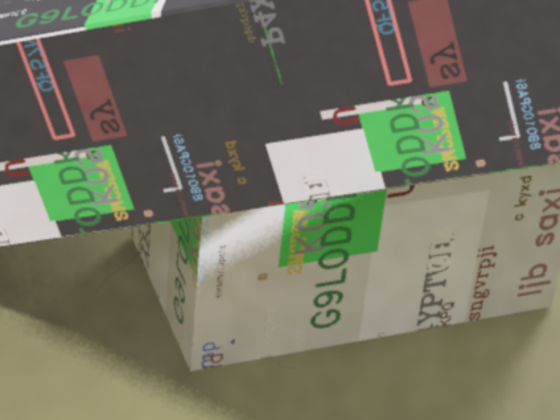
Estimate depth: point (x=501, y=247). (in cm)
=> That's 55.1cm.
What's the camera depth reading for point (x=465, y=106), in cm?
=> Estimated at 41.3cm.
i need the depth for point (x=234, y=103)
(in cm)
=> Somewhere near 42.1cm.
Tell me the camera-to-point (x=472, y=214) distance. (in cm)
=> Estimated at 53.8cm.
